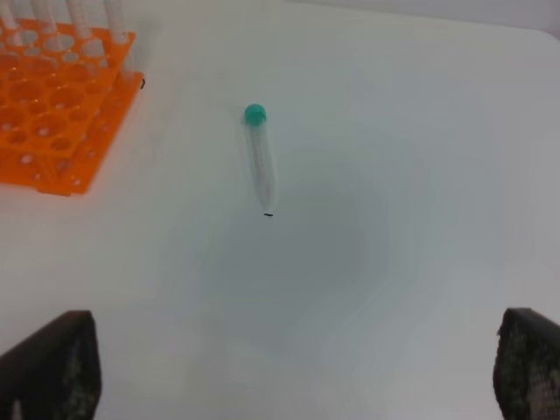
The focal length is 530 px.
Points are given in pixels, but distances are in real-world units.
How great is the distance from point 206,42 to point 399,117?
0.791ft

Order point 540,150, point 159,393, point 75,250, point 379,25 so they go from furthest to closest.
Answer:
point 379,25
point 540,150
point 75,250
point 159,393

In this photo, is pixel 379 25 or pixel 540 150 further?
pixel 379 25

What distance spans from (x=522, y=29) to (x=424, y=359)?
0.470 m

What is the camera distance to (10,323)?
1.293 feet

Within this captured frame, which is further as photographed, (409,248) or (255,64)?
(255,64)

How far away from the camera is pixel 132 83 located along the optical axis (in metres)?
0.538

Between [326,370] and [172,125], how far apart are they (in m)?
0.287

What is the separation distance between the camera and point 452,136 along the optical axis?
21.19 inches

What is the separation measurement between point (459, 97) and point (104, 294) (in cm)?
41.0

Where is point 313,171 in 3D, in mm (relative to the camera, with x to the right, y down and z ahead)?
(30, -37, 501)

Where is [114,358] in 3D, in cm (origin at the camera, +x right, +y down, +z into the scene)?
(-11.9, 10.5, 38.1)

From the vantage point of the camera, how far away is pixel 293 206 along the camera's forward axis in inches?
18.64

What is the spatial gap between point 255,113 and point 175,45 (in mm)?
154

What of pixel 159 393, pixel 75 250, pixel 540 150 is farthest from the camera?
pixel 540 150

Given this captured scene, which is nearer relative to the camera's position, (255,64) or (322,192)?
(322,192)

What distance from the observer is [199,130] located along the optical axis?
0.530 metres

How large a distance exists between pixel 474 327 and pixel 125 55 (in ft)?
1.251

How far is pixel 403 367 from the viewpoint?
38.5 centimetres

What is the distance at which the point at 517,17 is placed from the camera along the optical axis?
2.157ft

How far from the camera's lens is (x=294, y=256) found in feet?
1.445

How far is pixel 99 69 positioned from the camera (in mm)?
484

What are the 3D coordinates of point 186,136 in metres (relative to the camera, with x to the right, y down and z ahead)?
(-0.093, -0.072, 0.524)
